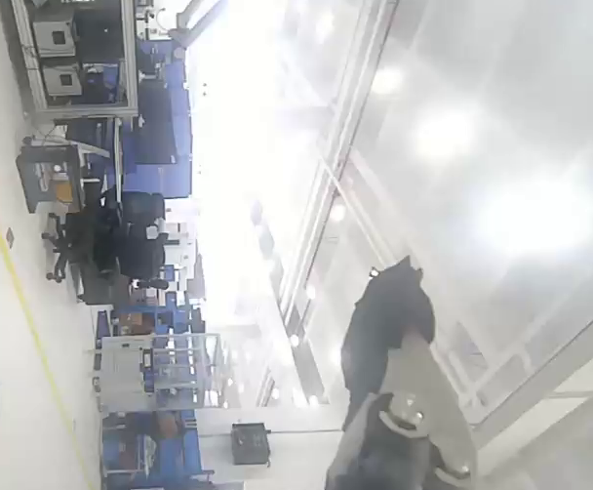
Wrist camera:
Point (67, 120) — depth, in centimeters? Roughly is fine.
313 centimeters
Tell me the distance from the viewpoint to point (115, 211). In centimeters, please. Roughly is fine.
387 centimeters
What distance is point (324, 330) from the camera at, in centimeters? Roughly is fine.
720 centimeters
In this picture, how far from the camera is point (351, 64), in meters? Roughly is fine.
5.62 meters
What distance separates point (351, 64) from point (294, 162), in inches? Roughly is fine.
55 inches
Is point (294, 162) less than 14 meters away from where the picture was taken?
yes
